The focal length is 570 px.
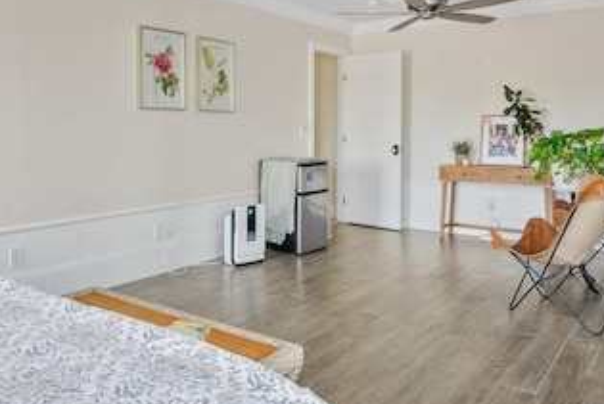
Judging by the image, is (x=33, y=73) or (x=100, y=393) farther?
(x=33, y=73)

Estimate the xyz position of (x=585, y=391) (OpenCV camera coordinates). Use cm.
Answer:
(130, 86, 293)

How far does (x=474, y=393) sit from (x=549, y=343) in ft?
2.91

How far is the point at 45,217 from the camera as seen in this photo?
12.3 ft

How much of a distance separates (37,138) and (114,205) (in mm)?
817

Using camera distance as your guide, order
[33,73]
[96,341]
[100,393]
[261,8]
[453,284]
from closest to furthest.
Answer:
[100,393]
[96,341]
[33,73]
[453,284]
[261,8]

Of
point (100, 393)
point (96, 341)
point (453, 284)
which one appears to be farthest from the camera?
point (453, 284)

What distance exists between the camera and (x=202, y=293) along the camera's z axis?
4193mm

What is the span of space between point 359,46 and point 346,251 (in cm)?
287

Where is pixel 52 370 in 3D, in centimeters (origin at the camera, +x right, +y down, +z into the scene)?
(-54, 36, 123)

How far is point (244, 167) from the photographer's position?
553 centimetres

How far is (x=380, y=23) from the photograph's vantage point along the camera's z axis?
686 cm

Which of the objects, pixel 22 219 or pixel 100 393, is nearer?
pixel 100 393

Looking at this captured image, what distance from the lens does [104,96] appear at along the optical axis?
4066 mm

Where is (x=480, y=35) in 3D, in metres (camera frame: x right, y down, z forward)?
(1.93, -1.85, 6.34)

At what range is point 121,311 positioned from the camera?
2.72 metres

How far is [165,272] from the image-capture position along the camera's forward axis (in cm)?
468

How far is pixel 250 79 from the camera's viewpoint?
18.0 feet

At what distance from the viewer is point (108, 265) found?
4212 mm

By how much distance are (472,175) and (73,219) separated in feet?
13.5

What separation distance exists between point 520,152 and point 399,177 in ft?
4.21

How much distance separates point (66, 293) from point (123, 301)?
1304 mm

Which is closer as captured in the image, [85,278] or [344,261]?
[85,278]
